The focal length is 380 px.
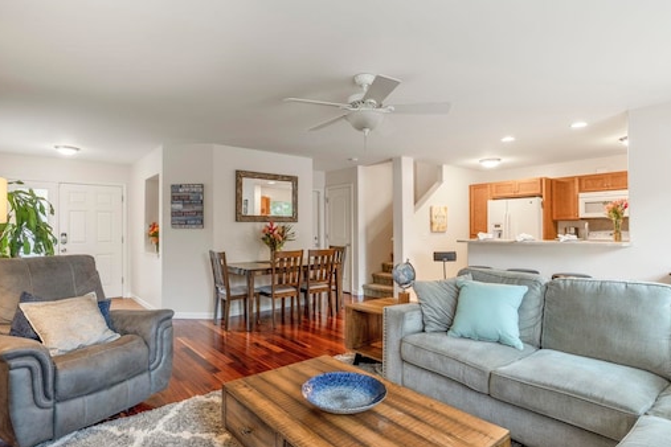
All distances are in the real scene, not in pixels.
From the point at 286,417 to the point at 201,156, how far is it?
4100mm

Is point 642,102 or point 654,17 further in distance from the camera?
point 642,102

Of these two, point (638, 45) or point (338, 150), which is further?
point (338, 150)

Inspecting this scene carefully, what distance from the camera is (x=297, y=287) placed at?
4699mm

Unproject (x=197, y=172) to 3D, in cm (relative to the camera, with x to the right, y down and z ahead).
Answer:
(-180, -66, 500)

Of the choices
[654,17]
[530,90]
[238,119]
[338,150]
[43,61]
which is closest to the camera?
[654,17]

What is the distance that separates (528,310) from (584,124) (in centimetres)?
273

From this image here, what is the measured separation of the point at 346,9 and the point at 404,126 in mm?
2248

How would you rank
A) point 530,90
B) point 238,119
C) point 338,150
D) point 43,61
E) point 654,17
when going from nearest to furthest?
point 654,17 → point 43,61 → point 530,90 → point 238,119 → point 338,150

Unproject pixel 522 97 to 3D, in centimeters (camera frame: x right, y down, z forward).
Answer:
(161, -108, 324)

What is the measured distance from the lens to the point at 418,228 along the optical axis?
6476 mm

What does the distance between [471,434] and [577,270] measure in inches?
129

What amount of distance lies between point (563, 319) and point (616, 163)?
16.4 feet

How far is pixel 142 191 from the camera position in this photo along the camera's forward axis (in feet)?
19.8

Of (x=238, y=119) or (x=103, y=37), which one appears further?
(x=238, y=119)

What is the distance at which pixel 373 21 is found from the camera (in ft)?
6.83

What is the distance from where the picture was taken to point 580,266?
3.93 metres

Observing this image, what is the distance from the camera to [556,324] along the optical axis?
2.31 metres

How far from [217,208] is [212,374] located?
2473mm

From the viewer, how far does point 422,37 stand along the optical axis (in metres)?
2.25

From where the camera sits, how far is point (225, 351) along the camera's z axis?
3.62 meters

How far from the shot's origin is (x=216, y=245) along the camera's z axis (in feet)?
16.3

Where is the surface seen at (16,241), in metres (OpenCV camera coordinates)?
(-2.72, 0.16, 3.28)
